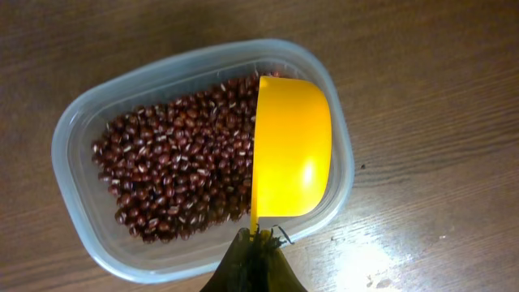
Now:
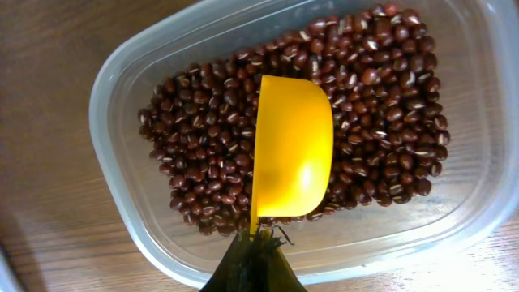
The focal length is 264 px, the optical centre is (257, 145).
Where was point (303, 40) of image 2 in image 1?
[222, 90]
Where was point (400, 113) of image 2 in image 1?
hidden
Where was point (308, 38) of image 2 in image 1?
[225, 89]
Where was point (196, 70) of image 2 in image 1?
[142, 111]
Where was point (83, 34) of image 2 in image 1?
[26, 76]
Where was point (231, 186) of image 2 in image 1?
[174, 200]
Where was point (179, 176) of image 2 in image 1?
[126, 195]
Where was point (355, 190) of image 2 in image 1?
hidden
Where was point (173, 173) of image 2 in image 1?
[121, 193]
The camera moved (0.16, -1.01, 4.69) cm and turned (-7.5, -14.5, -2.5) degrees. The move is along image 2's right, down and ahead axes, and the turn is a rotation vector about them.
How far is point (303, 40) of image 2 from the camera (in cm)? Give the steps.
Match in image 1: (222, 90)
Lens distortion: small
Corrected for the turn = (222, 90) rotated by (7.5, 14.5, 2.5) degrees = (293, 53)
Shift in y = 53 − 40 = 13 px
Pixels from centre = 53 − 145 = -92 px
Depth = (focal length × move down − pixels from centre × move ahead) / shift = (264 × (-1.01) − (-92) × 4.69) / 13 = (-266.64 − (-431.48)) / 13 = 164.84 / 13 = 12.7 cm
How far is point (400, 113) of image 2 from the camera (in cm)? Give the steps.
Match in image 1: hidden, so can't triangulate
Depth ≈ 12.1 cm
